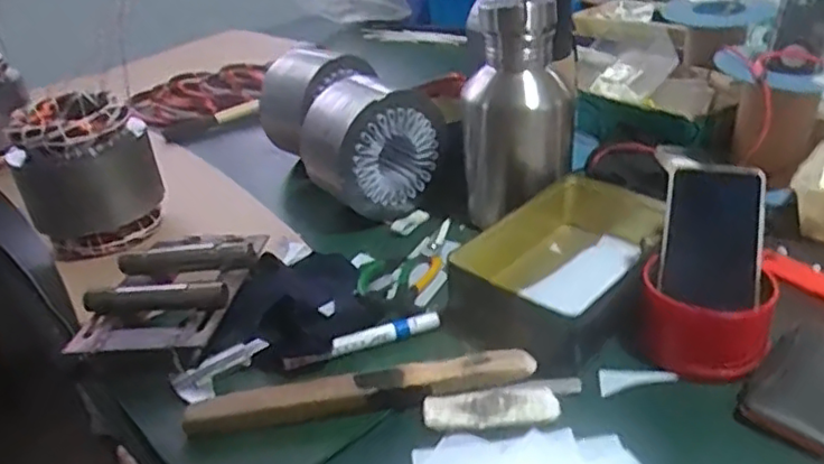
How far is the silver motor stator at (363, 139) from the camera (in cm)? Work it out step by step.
Edge pixels: (299, 147), (444, 147)
True size across the line of sight ≈ 17.8 cm
Apparent size = 444 − 299 = 145 px
Focal length ≈ 690 px
Distance from the camera = focal length × true size / apparent size = 690 × 17.8 / 145 = 84.7 cm
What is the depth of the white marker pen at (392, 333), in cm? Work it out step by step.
Edge pixels: (331, 348), (439, 319)
True size across the line of sight ≈ 10.1 cm
Apparent size = √((439 − 331)² + (348 − 319)²) = 112 px
Distance from the camera = focal length × true size / apparent size = 690 × 10.1 / 112 = 62.2 cm
